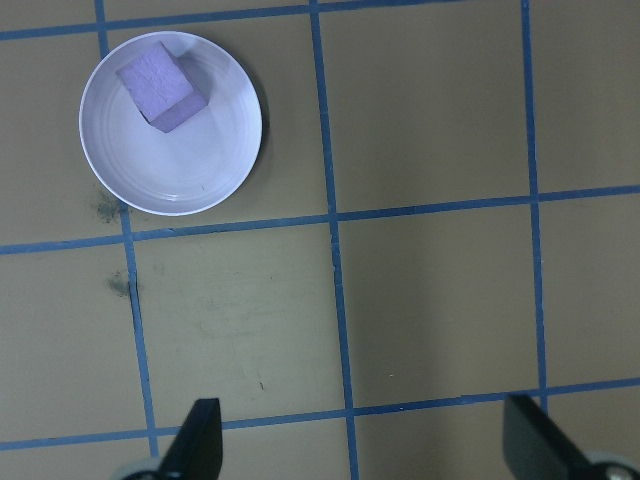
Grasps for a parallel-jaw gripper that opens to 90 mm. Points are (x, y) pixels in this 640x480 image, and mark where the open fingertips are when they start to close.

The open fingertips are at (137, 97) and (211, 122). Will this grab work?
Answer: No

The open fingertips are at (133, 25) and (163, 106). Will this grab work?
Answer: No

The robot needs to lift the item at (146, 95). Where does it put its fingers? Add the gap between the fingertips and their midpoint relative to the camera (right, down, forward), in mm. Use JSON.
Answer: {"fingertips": [[134, 110], [195, 66]], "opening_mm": 81, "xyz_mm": [-172, -159, 494]}

